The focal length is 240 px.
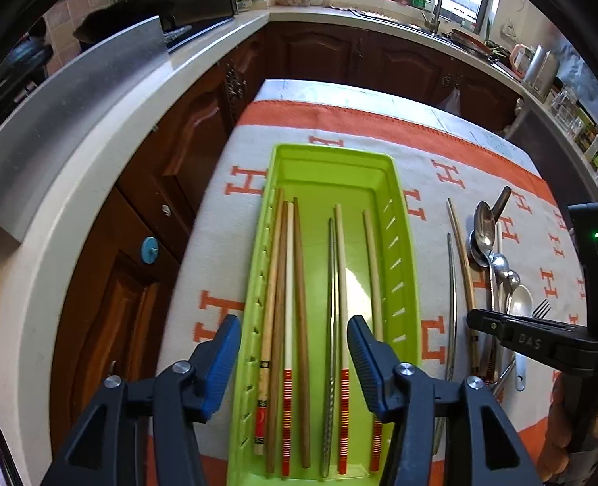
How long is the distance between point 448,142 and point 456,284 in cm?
26.0

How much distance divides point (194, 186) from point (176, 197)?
0.058 m

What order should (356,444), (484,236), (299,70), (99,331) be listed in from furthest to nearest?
(299,70), (484,236), (99,331), (356,444)

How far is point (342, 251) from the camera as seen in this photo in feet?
0.698

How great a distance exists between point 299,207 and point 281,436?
0.204 m

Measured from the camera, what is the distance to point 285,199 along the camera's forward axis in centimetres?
24.4

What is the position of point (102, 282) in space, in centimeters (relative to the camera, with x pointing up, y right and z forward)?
(-3.8, -21.0, 19.6)

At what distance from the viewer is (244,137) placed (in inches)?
11.67

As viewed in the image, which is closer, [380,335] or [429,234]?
[380,335]

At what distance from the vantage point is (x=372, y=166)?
9.17 inches

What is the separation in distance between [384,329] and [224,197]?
201 mm

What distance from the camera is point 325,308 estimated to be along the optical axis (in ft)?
0.632

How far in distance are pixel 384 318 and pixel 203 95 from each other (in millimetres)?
446

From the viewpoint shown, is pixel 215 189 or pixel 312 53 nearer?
pixel 215 189

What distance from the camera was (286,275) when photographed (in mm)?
200

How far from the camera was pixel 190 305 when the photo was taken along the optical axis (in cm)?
18.9

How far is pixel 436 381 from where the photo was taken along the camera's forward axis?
0.067 m

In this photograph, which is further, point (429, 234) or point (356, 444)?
point (429, 234)

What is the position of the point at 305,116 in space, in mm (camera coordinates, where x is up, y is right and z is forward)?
(186, 10, 325)

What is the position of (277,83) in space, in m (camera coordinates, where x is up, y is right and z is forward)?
(0.307, -0.037, 0.396)

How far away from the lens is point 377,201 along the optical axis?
0.244 meters

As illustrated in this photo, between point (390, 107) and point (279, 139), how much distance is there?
23.7 centimetres

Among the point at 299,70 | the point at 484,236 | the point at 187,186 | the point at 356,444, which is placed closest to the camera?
the point at 356,444
